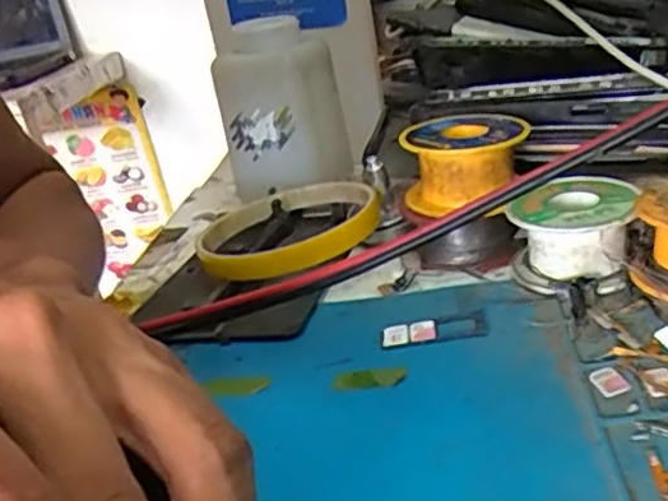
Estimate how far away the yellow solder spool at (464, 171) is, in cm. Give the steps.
Endpoints: (398, 136), (528, 135)
True size ~ 5.6 cm
Apparent size = sqrt((528 - 398)**2 + (136 - 135)**2) = 130 px
Focal length ~ 730 px
Distance = focal length * true size / apparent size = 730 * 5.6 / 130 = 31.4 cm
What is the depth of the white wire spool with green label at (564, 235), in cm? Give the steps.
Endpoints: (504, 212), (635, 212)
True size ~ 5.2 cm
Apparent size = 635 - 504 = 131 px
Distance = focal length * true size / apparent size = 730 * 5.2 / 131 = 29.0 cm
